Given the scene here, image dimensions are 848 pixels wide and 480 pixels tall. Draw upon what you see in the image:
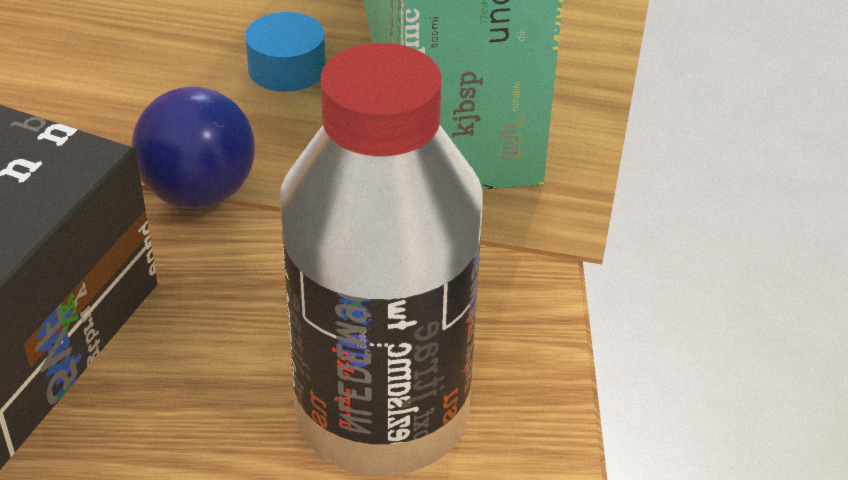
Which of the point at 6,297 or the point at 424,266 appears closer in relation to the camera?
the point at 424,266

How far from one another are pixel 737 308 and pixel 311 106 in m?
1.063

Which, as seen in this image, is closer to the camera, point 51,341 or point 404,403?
point 404,403

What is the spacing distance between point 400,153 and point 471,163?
0.152 meters

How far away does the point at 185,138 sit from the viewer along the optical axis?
1.491ft

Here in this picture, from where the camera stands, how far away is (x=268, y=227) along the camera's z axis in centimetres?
48.1

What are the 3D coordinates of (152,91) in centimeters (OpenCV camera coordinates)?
(-10.7, -5.9, 53.4)

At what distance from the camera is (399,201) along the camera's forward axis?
34.0 cm

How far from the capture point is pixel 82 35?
0.561m

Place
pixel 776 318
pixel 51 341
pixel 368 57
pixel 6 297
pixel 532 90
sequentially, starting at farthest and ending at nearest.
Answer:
pixel 776 318, pixel 532 90, pixel 51 341, pixel 6 297, pixel 368 57

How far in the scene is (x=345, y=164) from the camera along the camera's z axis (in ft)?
1.113

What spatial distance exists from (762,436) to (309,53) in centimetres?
97.2

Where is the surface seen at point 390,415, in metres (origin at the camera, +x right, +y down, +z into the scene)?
(-0.009, 0.050, 0.384)

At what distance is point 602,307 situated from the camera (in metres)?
1.506

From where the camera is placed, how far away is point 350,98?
12.99 inches

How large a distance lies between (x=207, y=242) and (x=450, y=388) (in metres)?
0.127

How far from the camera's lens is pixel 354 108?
1.073 feet
